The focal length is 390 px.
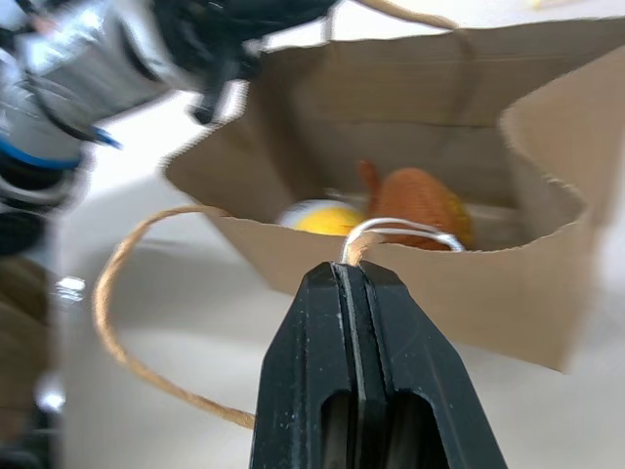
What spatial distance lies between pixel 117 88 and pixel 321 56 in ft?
0.417

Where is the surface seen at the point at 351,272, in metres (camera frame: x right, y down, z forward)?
(0.009, 0.008, 0.081)

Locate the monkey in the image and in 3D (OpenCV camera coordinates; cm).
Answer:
(415, 201), at (6.5, -2.0, 23.2)

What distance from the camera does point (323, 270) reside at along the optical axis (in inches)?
3.24

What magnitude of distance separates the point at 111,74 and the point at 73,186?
0.132 metres

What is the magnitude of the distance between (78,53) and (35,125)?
0.239ft

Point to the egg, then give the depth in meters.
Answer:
(326, 218), 0.272 meters

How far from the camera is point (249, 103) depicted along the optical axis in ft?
0.824

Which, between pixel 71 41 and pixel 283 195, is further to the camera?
pixel 283 195

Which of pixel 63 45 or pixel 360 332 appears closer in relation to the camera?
pixel 360 332

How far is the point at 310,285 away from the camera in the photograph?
0.076m

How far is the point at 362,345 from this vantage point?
0.207 ft

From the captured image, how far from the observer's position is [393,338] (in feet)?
0.208

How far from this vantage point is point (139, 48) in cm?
20.6

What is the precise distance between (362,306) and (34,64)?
0.852 feet

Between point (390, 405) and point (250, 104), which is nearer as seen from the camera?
point (390, 405)

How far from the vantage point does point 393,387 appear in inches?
2.24

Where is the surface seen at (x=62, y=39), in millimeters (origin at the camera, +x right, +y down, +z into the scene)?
(-139, -111, 217)

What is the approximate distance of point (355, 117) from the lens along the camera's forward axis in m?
0.268
